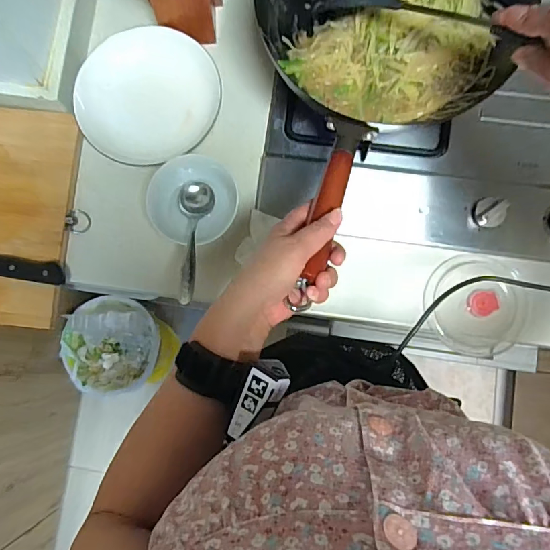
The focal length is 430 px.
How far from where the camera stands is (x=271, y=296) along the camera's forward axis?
366mm

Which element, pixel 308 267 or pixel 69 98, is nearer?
pixel 308 267

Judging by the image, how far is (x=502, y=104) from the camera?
0.615 metres

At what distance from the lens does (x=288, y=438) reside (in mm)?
259

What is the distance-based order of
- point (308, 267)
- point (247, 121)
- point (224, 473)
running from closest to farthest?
point (224, 473)
point (308, 267)
point (247, 121)

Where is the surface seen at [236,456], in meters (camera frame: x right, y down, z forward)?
(-0.025, 0.113, 0.263)

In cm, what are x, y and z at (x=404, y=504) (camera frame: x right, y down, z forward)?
(6.5, 11.6, 21.4)

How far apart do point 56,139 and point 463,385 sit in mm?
1340

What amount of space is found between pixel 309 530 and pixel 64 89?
0.617m

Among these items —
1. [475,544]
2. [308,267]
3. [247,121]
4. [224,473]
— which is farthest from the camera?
[247,121]

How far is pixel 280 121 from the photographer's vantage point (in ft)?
2.047

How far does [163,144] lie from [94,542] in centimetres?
49.5

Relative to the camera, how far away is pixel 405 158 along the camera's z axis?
0.625 metres

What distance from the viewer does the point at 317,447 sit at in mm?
252

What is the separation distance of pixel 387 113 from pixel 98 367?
101.8 centimetres

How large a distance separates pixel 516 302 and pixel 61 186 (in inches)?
24.71

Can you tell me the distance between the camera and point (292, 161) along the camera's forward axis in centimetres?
61.4

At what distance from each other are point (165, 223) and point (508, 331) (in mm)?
469

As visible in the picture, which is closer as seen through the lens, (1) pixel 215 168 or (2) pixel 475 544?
(2) pixel 475 544

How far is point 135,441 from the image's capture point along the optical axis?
1.192 feet

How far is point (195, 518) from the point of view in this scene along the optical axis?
232 mm

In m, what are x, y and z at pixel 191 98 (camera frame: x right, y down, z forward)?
(-0.118, -0.244, 0.615)

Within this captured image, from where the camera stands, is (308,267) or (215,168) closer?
(308,267)
